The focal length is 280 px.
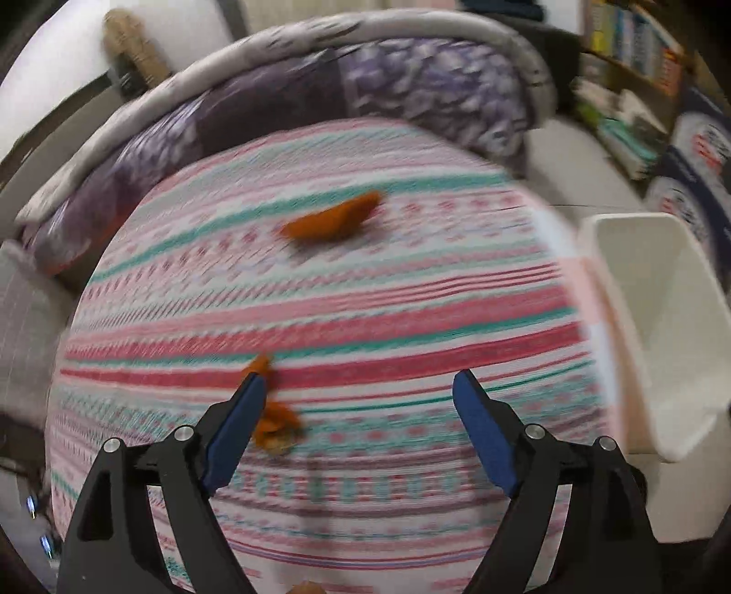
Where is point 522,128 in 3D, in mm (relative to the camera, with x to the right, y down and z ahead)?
(248, -266, 316)

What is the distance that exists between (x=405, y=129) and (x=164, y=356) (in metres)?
0.354

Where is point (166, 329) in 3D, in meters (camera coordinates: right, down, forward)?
(-0.171, 0.024, 0.206)

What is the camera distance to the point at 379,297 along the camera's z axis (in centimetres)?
18.0

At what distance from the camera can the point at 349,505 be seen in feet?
0.400

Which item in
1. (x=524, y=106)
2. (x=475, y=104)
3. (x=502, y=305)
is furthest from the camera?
(x=524, y=106)

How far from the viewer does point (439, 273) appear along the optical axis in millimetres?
180

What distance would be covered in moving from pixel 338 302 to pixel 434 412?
0.092 metres

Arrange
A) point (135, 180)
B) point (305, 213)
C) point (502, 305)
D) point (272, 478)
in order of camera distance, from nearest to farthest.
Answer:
point (272, 478)
point (502, 305)
point (305, 213)
point (135, 180)

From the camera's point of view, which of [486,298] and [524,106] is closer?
[486,298]

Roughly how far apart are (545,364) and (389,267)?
12.0 centimetres

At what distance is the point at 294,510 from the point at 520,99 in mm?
558

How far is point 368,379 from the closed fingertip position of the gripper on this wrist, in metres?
0.027

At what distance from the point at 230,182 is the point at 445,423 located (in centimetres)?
32.1

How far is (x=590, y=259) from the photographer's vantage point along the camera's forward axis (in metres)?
0.163

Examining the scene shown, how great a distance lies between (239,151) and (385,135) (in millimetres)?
209

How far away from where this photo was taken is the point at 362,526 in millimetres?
115

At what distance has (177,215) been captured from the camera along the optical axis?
281mm

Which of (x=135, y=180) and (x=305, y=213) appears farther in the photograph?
(x=135, y=180)

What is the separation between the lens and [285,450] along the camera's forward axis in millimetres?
142

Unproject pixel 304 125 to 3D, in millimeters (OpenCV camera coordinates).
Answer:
(-82, -260, 349)

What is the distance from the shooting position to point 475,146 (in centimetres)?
33.2

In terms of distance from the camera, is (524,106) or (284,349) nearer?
(284,349)

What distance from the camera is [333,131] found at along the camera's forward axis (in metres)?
0.310

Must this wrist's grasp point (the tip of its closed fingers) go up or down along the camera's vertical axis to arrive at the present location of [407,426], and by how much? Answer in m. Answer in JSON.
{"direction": "down", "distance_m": 0.031}

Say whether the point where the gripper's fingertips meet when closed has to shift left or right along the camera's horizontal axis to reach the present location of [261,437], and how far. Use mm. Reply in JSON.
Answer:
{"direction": "left", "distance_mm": 54}

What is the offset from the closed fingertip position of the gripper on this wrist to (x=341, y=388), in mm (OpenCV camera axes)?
(-10, 14, 26)
